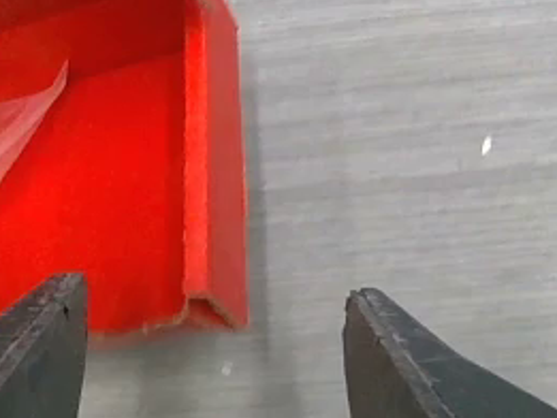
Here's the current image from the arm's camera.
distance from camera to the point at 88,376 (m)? 0.207 meters
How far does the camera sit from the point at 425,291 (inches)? 8.3 inches
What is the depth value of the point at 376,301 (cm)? 13.5 centimeters
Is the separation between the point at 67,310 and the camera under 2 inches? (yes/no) No
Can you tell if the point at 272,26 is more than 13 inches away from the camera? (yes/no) No
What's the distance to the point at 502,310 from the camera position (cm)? 20.8 centimeters
